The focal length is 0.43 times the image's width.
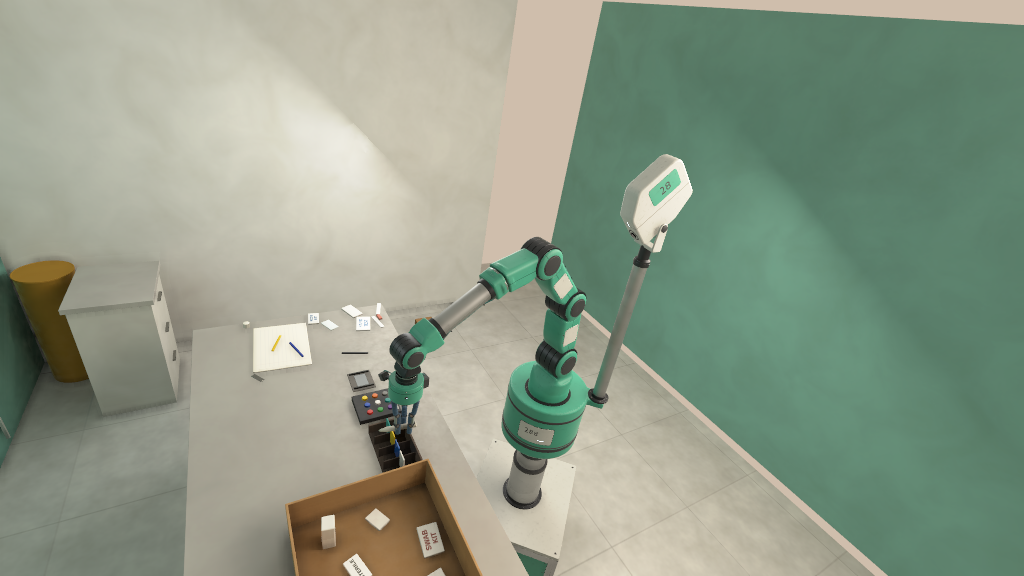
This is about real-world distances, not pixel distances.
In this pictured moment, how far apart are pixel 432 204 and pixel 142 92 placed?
189.0 centimetres

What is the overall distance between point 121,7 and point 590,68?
3278 millimetres

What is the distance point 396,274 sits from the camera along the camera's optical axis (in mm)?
3906

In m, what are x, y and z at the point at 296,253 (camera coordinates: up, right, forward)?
(0.256, -1.599, 3.400)

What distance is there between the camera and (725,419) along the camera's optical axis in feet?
10.979

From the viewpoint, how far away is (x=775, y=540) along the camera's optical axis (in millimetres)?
2646

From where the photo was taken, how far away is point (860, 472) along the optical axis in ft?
8.587

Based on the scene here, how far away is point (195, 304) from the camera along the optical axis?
3229 mm

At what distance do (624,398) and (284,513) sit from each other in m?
2.563

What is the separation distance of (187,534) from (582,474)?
2052 mm

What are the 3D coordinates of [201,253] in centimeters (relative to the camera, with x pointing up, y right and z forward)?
(23.2, -209.2, 308.7)

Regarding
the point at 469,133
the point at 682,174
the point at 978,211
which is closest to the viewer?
the point at 682,174

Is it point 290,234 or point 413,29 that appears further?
point 290,234

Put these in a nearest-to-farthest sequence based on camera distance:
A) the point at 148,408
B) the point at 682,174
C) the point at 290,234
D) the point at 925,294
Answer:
1. the point at 682,174
2. the point at 925,294
3. the point at 148,408
4. the point at 290,234

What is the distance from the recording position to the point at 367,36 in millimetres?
2935

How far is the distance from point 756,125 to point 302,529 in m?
3.197

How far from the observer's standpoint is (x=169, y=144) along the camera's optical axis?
8.900 feet

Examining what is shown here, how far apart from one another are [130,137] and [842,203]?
4.020 metres

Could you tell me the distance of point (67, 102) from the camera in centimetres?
241.5

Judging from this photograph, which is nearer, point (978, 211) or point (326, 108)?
point (978, 211)

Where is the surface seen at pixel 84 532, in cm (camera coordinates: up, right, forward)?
(-112.8, -197.3, 211.4)

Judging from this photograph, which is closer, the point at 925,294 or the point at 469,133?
the point at 925,294

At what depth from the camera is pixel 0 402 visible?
7.850 feet
